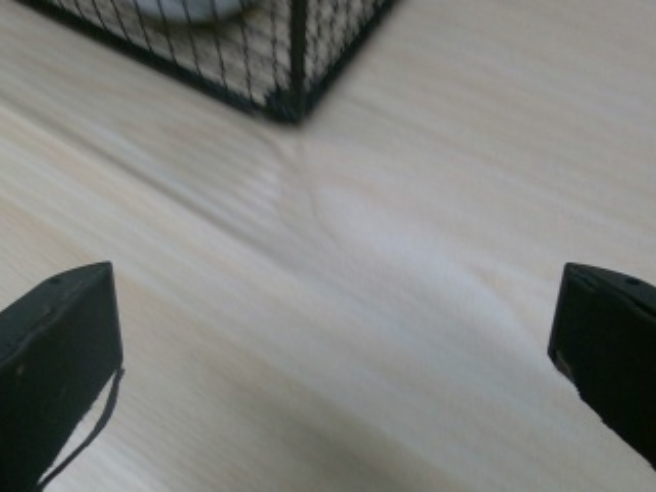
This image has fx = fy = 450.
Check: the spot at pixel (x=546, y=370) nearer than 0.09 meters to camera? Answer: no
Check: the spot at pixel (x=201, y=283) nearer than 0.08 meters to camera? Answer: no
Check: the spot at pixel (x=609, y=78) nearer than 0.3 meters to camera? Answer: yes
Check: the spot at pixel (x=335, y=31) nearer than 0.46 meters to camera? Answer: yes
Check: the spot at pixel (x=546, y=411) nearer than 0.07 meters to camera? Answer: no
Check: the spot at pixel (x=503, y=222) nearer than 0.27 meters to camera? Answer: yes
